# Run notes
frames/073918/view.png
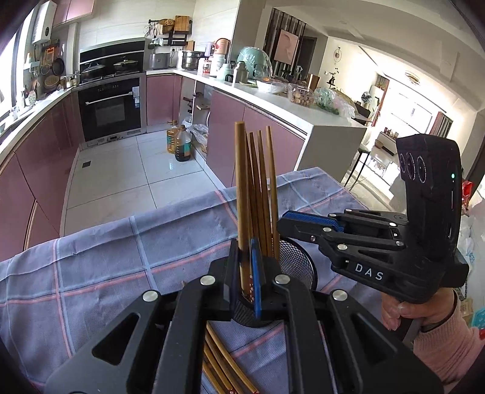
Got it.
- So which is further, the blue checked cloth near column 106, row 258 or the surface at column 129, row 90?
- That's the surface at column 129, row 90.
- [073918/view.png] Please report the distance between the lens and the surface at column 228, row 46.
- Its depth is about 1.25 m.
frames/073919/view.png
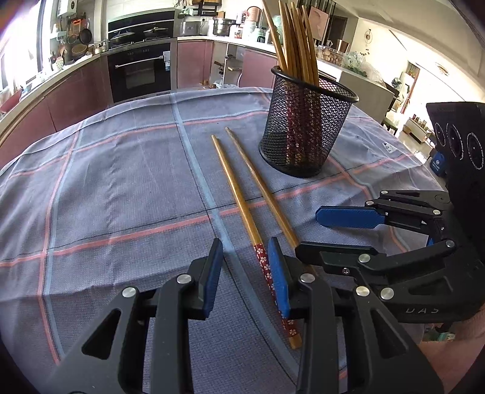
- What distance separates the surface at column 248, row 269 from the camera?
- 0.12 m.
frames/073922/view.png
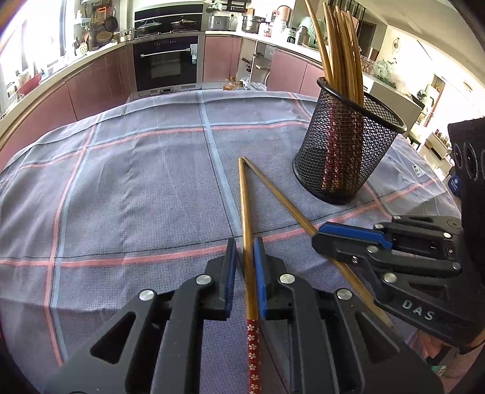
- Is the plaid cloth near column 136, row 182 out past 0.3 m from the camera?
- No
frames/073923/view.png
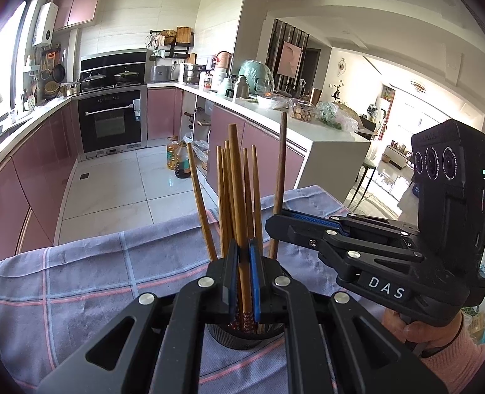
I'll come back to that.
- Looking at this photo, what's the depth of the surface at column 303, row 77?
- That's 3.40 m.
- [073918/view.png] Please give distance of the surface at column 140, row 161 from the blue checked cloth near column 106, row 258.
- 1.65 m or so.
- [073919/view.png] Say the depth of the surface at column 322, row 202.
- The surface at column 322, row 202 sits about 0.17 m away.
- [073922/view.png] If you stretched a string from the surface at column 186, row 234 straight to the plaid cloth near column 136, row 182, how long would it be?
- I get 0.07 m.
